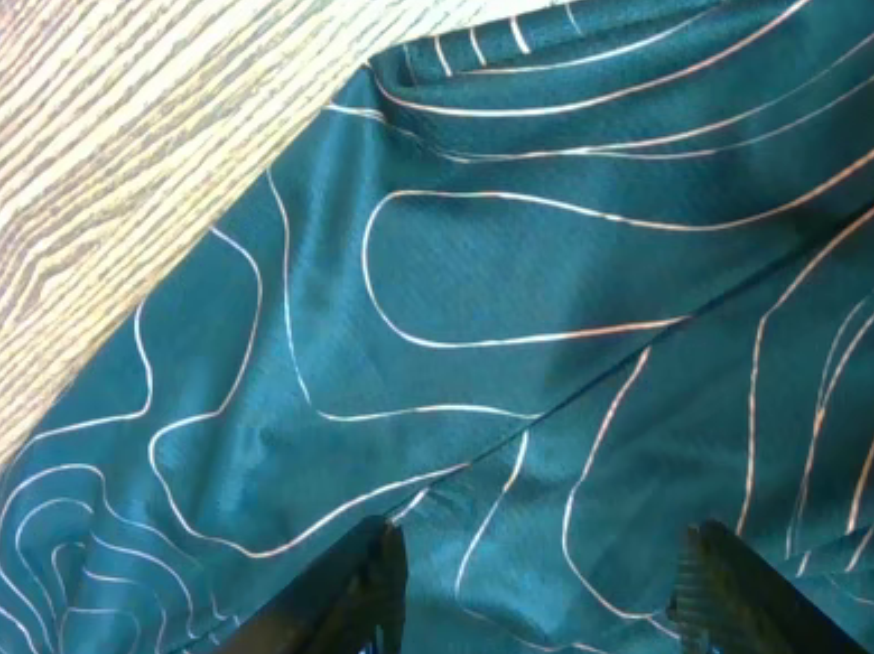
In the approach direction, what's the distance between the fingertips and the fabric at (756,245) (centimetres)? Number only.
5.4
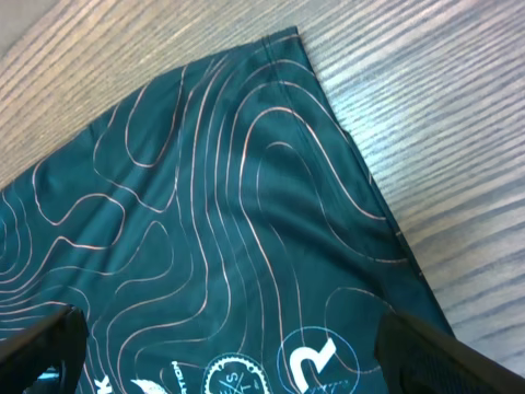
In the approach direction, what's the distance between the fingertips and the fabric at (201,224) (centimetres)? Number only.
12.2
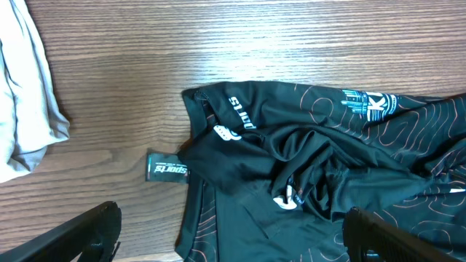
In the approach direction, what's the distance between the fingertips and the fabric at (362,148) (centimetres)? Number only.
15.2
